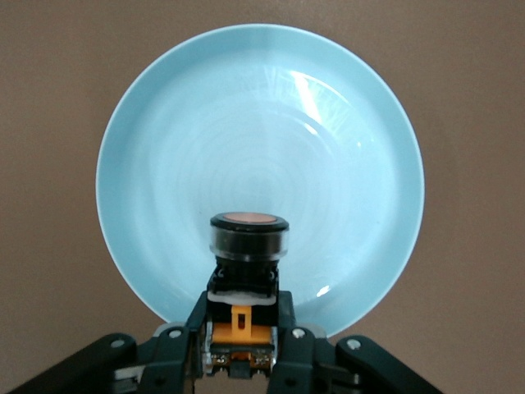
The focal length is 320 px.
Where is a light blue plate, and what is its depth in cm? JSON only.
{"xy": [259, 118], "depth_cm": 19.0}
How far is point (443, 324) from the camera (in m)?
0.203
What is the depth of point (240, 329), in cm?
12.9
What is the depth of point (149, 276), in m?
0.196
